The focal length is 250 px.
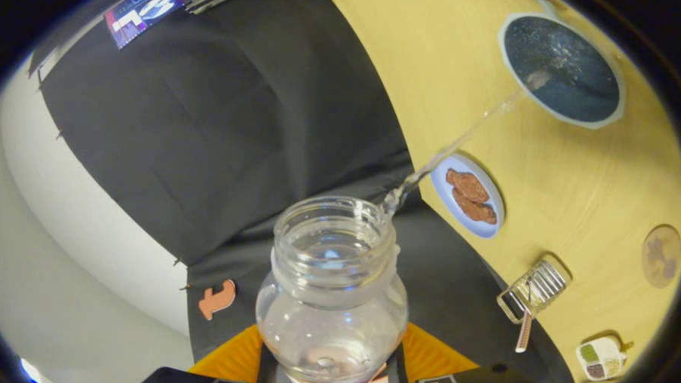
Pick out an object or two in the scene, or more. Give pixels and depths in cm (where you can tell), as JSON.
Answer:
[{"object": "thin clear stream", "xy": [449, 151]}, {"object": "round coaster", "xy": [661, 255]}, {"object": "clear bottle", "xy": [332, 299]}, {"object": "yellow counter", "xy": [442, 35]}, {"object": "blue plate", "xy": [468, 195], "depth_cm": 41.1}, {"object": "dark cup", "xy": [561, 70]}]

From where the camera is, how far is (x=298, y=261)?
0.072 metres

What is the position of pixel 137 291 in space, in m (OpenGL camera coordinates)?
(-1.759, -0.896, -1.416)

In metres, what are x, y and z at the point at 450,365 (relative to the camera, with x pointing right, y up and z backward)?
(0.048, -0.081, -0.071)

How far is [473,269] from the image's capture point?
0.579 metres

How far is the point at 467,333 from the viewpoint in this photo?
0.458 metres

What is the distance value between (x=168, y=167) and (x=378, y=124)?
92.8 cm

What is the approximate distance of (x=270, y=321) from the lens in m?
0.082

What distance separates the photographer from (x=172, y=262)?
1302 millimetres

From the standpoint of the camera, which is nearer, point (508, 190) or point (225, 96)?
point (508, 190)

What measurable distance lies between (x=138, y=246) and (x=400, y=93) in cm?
171.9

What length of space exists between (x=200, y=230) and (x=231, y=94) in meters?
0.812

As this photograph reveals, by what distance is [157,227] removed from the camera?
43.52 inches

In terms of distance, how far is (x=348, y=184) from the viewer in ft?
3.489

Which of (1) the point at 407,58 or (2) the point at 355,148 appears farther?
(2) the point at 355,148

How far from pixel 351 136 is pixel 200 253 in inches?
44.20

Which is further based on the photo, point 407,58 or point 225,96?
point 225,96

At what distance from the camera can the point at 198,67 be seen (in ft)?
2.256
